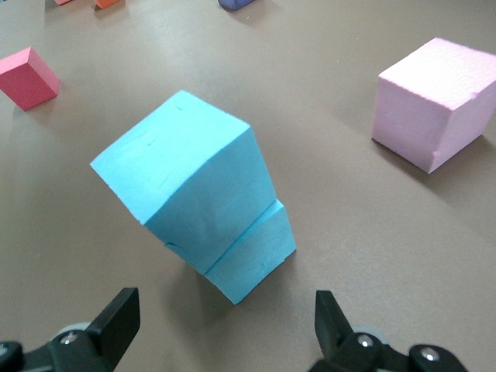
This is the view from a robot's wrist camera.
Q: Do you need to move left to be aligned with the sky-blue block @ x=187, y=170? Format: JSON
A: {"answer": true}
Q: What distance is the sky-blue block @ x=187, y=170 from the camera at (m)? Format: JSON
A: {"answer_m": 0.117}
